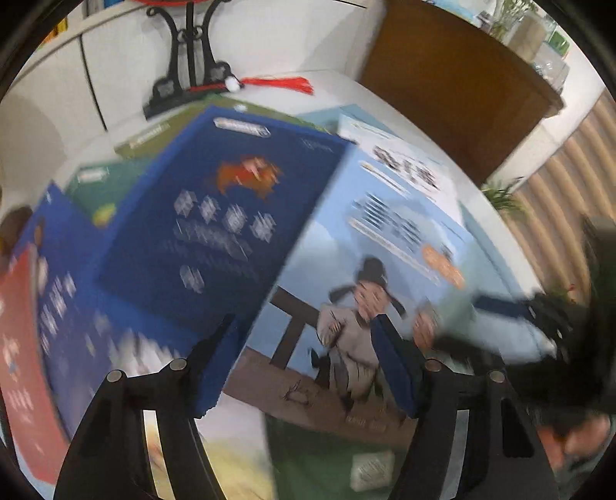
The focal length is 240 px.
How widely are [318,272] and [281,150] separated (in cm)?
12.3

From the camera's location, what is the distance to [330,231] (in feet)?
0.498

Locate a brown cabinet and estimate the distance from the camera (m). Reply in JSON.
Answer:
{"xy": [454, 84], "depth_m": 0.269}

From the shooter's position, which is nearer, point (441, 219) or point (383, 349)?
point (383, 349)

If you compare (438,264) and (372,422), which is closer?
(372,422)

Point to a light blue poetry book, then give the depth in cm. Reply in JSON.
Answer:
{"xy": [385, 269], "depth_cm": 15.3}

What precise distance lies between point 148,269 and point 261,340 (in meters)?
0.083

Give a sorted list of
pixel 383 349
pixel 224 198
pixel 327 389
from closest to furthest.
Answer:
pixel 383 349 < pixel 327 389 < pixel 224 198

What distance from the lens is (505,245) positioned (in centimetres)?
25.4

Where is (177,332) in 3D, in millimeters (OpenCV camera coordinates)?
(-70, 42, 111)

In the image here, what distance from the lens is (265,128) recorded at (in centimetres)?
20.9

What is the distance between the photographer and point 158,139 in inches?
8.20

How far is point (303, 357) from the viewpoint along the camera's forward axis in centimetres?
11.3

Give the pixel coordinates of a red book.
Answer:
(19,346)

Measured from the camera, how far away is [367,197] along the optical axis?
0.590ft

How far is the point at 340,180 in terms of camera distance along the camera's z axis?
7.03 inches

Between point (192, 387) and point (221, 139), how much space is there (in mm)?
201

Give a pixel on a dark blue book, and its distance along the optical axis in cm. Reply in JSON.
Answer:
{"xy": [231, 215], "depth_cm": 15.3}

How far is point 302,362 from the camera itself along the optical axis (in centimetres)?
11.2

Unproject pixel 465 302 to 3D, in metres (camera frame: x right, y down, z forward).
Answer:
(0.142, 0.041, 0.173)

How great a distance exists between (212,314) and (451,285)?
181mm
